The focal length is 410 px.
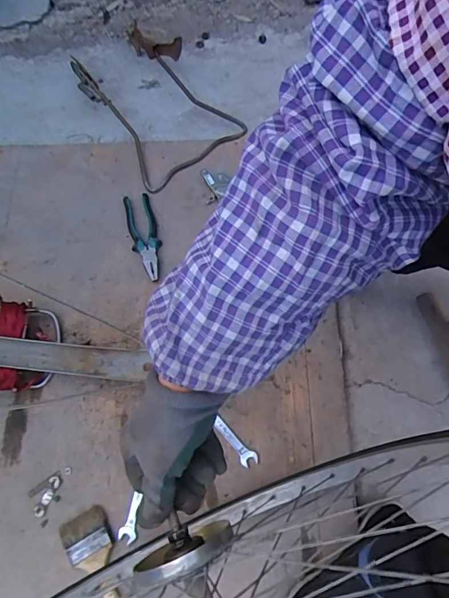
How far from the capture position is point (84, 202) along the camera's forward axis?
0.863 meters

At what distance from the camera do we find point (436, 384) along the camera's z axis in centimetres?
73.7

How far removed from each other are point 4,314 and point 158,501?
53.2 cm

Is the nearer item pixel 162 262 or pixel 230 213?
pixel 230 213

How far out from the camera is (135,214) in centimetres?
83.5

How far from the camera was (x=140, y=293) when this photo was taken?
79.5 centimetres

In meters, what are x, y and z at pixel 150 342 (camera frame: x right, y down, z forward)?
(-0.055, 0.033, 0.306)

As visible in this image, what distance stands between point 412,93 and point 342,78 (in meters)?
0.036

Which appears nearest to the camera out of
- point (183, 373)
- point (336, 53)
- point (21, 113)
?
point (336, 53)

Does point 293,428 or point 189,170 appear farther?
point 189,170

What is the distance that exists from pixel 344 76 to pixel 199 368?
0.209m

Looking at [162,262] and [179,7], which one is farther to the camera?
[179,7]

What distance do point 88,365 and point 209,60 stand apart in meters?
0.812

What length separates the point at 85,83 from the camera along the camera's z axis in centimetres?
95.7

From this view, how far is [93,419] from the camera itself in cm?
71.5

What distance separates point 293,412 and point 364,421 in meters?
0.131

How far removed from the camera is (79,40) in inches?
40.95

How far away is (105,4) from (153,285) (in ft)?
2.667

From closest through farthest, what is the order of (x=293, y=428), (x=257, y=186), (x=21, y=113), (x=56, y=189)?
(x=257, y=186), (x=293, y=428), (x=56, y=189), (x=21, y=113)

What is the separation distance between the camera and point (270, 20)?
3.528ft

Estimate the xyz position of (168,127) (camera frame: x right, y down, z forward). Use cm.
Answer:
(-13.3, -40.4, 96.3)

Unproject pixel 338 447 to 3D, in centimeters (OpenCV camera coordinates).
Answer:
(18.9, 24.7, 67.8)

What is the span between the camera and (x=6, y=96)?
38.74 inches
